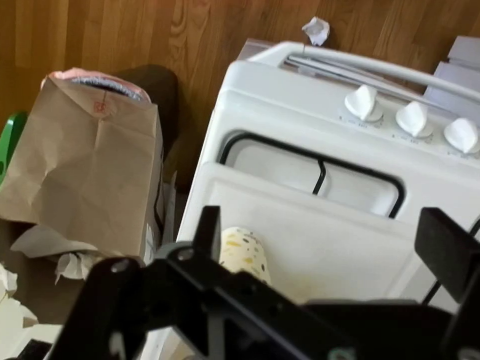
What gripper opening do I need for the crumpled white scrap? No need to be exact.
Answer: 8 cm.
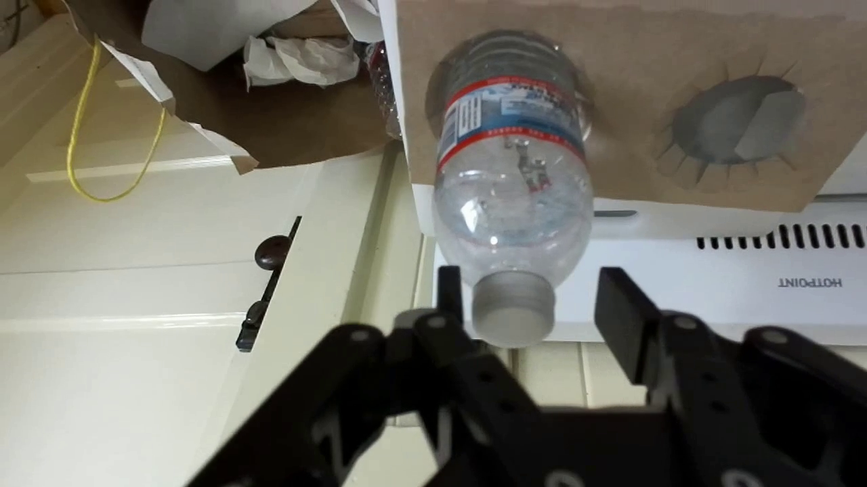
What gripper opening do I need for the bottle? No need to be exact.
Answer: 6 cm.
